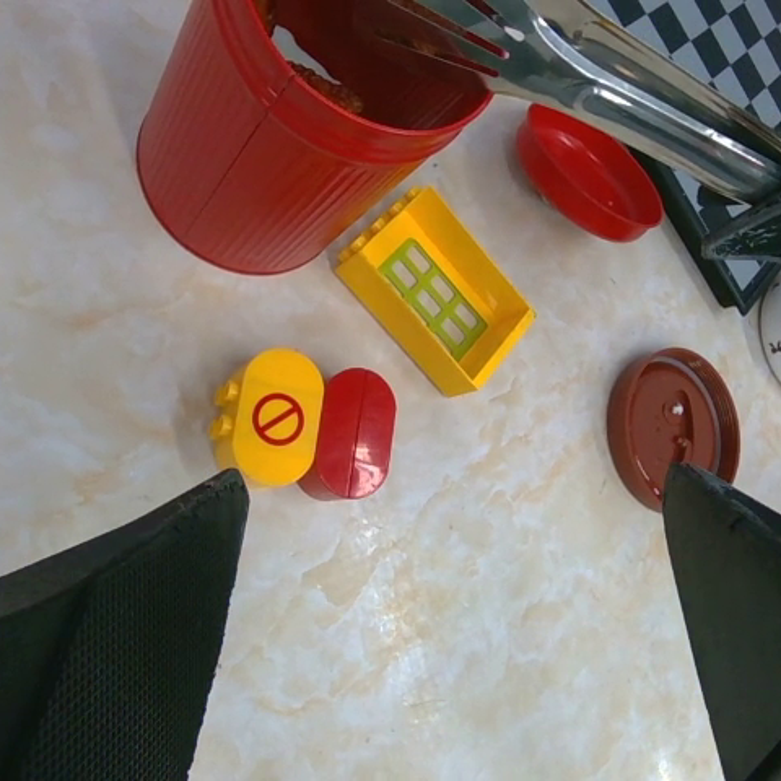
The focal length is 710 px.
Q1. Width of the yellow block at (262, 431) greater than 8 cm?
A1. no

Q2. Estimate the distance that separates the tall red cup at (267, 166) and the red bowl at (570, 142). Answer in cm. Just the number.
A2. 28.7

